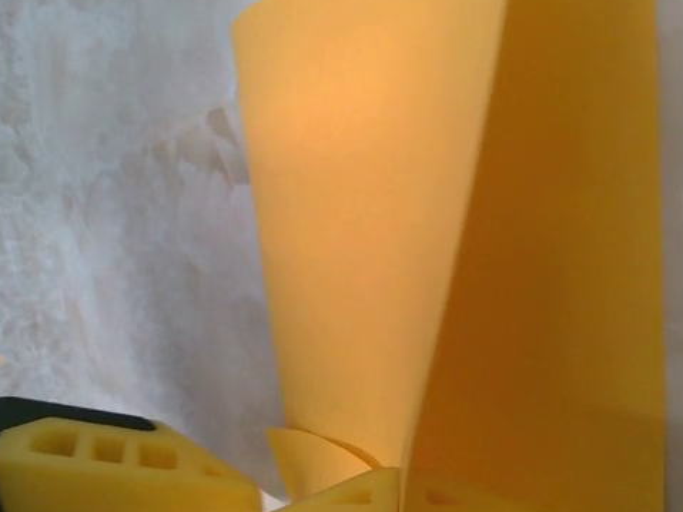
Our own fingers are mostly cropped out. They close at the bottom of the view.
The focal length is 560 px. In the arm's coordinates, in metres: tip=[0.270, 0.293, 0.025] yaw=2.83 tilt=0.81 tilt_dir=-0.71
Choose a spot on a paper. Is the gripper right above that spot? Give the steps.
Paper: pixel (371, 220)
Where the gripper would land: (443, 471)
Gap right in the image ≈ -0.019 m
Gap up in the image ≈ 0.044 m
Image right, in the arm's axes = (cos(yaw), sin(yaw)) = (cos(2.83), sin(2.83)) = (-0.952, 0.307)
Image up, in the arm's axes = (-sin(yaw), cos(yaw)) = (-0.307, -0.952)
Move = gap right × image right + gap up × image up = -0.019 × (-0.952, 0.307) + 0.044 × (-0.307, -0.952) = (0.005, -0.048) m
Goal = tip + move = (0.270, 0.293) + (0.005, -0.048) = (0.275, 0.245) m
Distance to move = √(0.005² + (-0.048)²) = 0.048 m
Lined up (within 0.02 m)? 0.048 ≥ 0.02, so no
